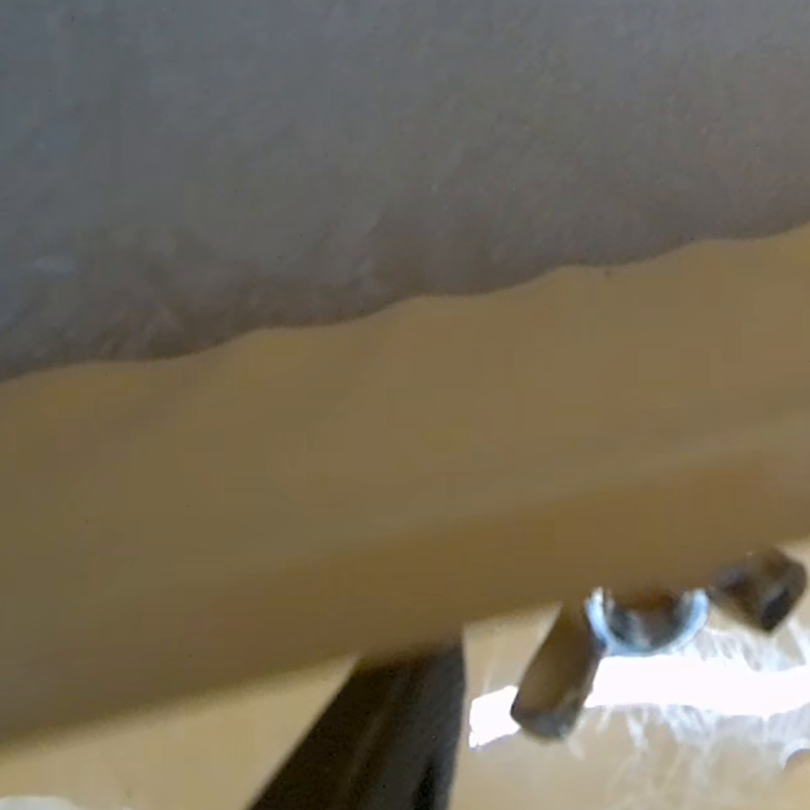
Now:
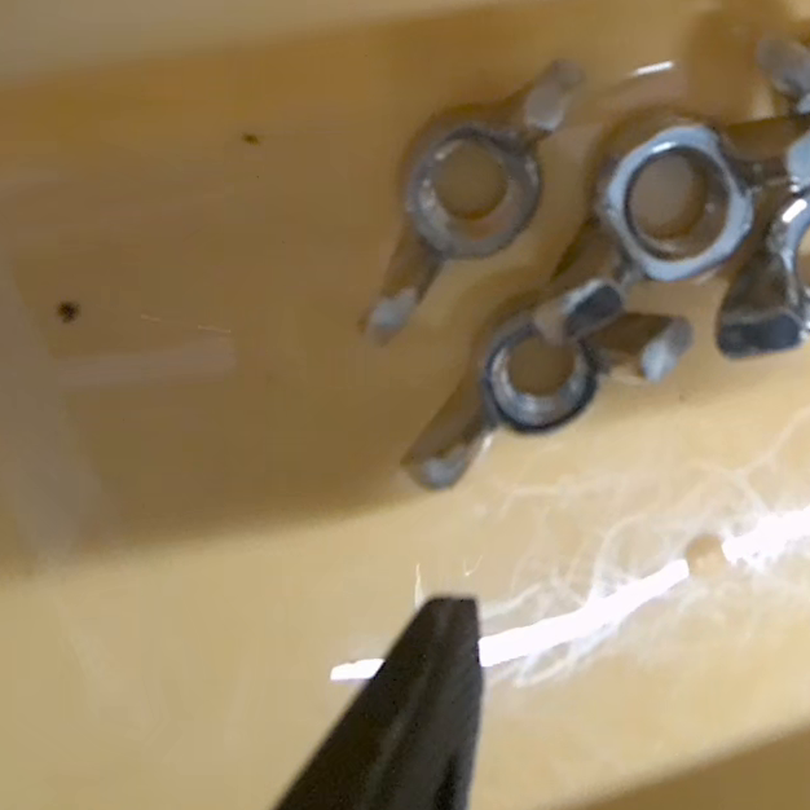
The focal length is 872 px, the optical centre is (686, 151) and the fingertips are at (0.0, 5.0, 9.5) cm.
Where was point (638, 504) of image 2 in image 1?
[737, 716]
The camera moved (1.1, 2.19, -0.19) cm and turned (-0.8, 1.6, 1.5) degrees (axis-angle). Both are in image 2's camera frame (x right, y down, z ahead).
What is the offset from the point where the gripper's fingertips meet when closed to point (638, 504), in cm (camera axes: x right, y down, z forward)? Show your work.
Match in image 1: (737, 716)
Lens distortion: small
Corrected for the turn = (737, 716) rotated by (0.8, -1.6, -1.5) degrees = (727, 697)
Parallax in y = 697 - 504 = 193 px
Pixels from centre = 697 - 151 = 546 px
Depth = (focal length × move down - pixels from centre × move ahead) / parallax = (872 × 2.19 - 546 × (-0.19)) / 193 = (1909.68 - (-103.74)) / 193 = 2013.42 / 193 = 10.4 cm
Right of the camera ≈ -0.6 cm
Down from the camera ≈ 4.0 cm
From the fingertips = (right, down, depth) - fingertips = (-0.6, 4.0, 10.4) - (0.0, 5.0, 9.5) = (-0.6, -1.0, 0.9) cm
Between the fingers? maybe
